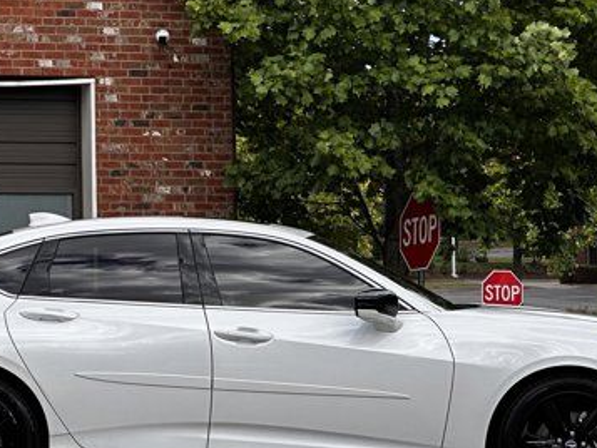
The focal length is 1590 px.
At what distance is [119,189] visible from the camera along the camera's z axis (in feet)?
57.5

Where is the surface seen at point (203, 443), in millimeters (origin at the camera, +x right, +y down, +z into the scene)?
(-490, 1128, 8191)

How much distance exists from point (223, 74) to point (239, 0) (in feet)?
3.74

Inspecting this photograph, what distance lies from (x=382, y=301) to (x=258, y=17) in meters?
9.02

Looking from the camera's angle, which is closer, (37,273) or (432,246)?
(37,273)

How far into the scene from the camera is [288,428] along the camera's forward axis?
821 cm

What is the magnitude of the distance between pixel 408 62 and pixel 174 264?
8.62m

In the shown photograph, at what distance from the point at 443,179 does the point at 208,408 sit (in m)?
10.6

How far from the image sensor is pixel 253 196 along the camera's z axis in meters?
18.7

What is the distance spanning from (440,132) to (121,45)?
374 cm

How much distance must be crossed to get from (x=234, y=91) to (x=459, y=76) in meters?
2.82

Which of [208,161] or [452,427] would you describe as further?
[208,161]

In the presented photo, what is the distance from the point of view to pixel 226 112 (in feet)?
58.7

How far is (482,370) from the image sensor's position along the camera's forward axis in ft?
27.0

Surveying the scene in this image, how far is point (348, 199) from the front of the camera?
2057 cm

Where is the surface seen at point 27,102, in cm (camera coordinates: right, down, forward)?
(-300, -134, 1750)

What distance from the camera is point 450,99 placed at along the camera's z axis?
17724 mm

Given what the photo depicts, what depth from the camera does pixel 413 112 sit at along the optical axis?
18.5 m

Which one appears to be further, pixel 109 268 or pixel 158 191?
pixel 158 191

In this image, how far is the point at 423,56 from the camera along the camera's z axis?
57.8 ft

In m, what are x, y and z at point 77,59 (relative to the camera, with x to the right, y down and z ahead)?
(-2.44, -1.82, 17.39)
